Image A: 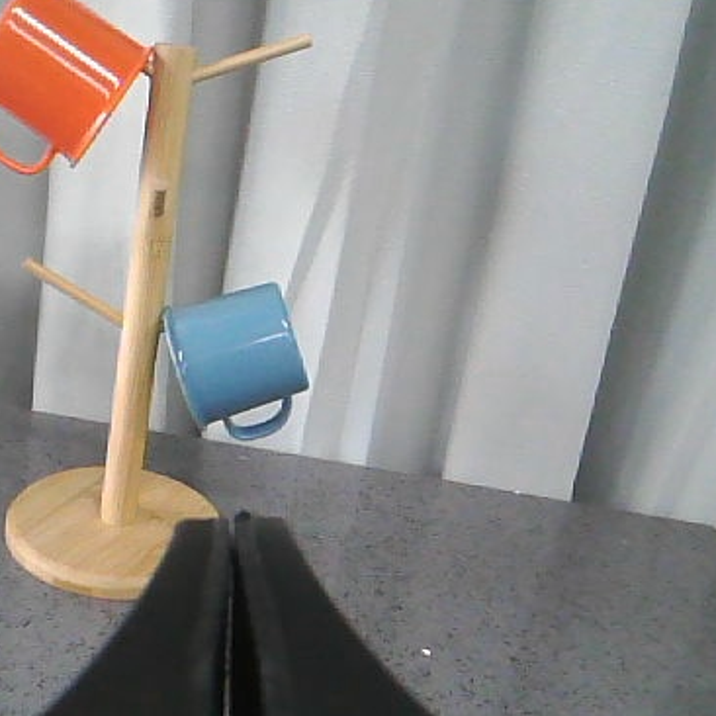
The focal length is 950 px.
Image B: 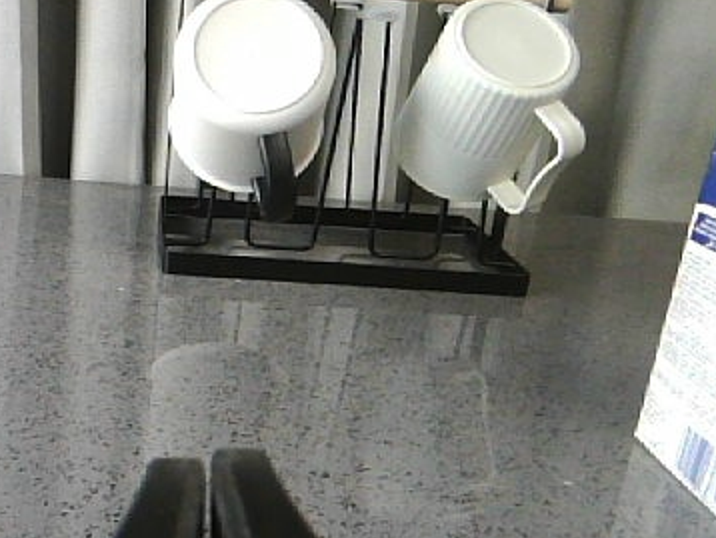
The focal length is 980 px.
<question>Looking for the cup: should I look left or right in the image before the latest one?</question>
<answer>left</answer>
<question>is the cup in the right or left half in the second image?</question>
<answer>right</answer>
